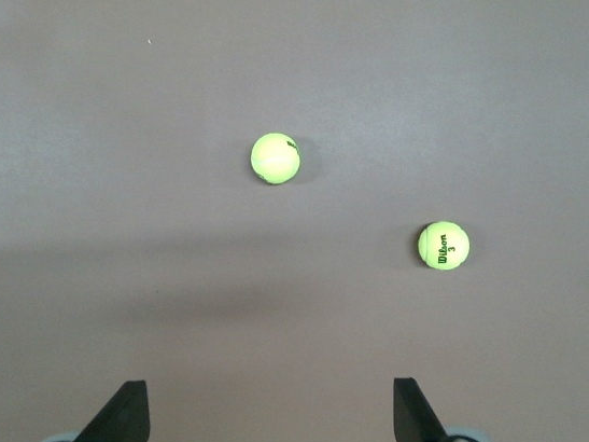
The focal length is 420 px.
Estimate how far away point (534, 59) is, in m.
0.576
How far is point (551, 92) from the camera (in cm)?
58.3
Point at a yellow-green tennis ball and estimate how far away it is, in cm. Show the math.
Location: (276, 160)
Edge pixels: (275, 133), (275, 183)
Span in the image = 183 - 133 = 50 px
True span ≈ 6.7 cm
Distance = focal length * true span / span in the image = 420 * 6.7 / 50 = 56.3 cm
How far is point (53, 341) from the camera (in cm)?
66.0
